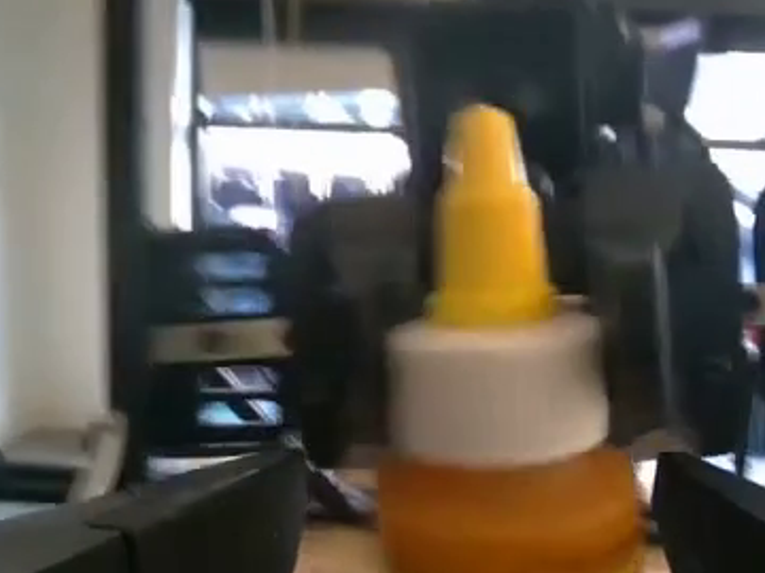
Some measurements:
> Is the yellow bottle seen at [508, 504] less than 20 millimeters from the gripper's fingertips? Return a boolean.
False
